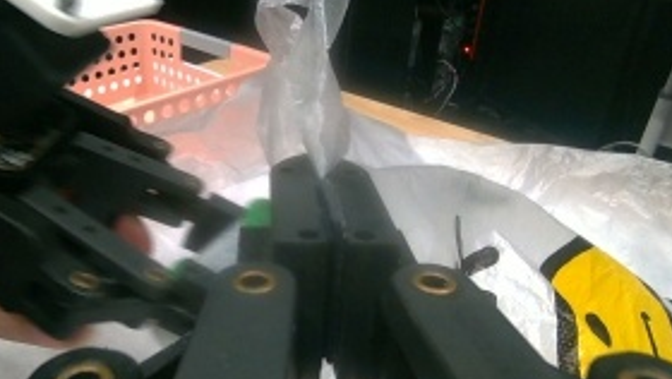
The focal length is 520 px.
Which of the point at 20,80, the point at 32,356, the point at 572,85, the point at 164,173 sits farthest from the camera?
the point at 572,85

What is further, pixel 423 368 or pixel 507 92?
pixel 507 92

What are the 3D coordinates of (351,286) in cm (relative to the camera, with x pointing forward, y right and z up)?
(8.2, 0.2, -1.5)

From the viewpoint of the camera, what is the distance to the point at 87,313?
12.8cm

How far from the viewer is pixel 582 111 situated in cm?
178.7

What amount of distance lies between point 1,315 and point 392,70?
1790 millimetres

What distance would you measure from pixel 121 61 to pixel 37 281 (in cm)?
47.3

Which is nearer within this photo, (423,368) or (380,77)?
(423,368)

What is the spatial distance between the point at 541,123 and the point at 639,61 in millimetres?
376

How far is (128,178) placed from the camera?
18.1cm

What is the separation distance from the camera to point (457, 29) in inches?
80.33

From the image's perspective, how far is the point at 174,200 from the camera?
7.57 inches

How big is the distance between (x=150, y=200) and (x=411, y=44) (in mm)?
1745

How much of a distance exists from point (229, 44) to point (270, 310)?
43.2cm

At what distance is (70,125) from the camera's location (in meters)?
0.168

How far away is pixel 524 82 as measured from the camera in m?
1.951

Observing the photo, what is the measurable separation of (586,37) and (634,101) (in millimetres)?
256

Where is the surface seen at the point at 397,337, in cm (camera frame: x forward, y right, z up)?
(7.4, 0.8, -2.0)

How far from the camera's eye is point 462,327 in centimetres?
6.8

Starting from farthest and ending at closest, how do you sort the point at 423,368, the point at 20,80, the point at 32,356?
the point at 32,356, the point at 20,80, the point at 423,368

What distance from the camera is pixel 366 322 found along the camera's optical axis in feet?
0.275

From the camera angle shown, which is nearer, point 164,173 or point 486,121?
point 164,173

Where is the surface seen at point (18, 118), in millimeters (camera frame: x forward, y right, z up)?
(137, -90, 20)
